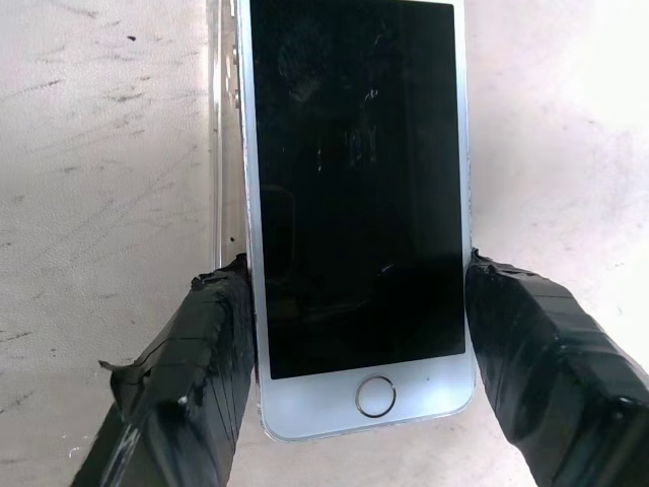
From the look of it, the point at (193, 266) is 4 inches from the camera.
The estimated distance from the point at (193, 266) to the point at (282, 87) is 2 inches.
Given the point at (517, 192) and the point at (73, 244), the farther one from the lens is the point at (517, 192).
Seen from the camera, the point at (282, 87) lies at a depth of 3 inches.
The point at (524, 49) is at a depth of 5 inches.
The camera sees the point at (258, 344) at a depth of 4 inches.
